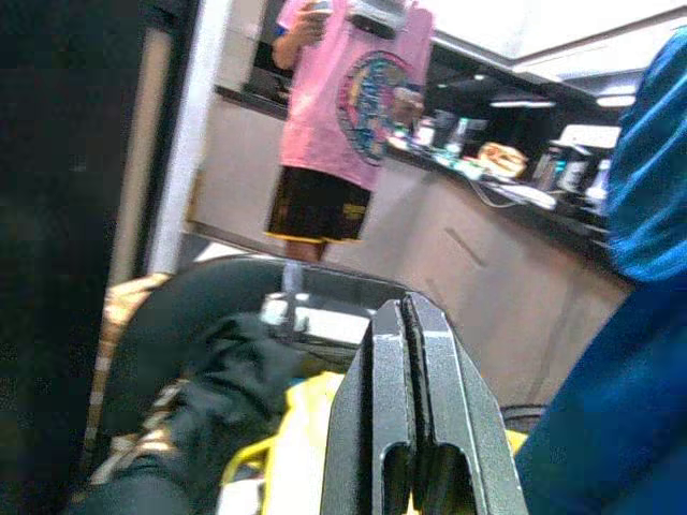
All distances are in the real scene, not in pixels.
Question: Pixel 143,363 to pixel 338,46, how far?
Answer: Estimated: 96.5 centimeters.

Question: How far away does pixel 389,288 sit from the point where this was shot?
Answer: 50.3 centimeters from the camera.

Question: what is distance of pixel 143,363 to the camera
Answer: It's roughly 39.4 centimeters from the lens.

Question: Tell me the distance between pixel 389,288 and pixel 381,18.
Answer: It's about 84.2 centimeters.

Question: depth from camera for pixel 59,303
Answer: It's about 26.5 centimeters away.

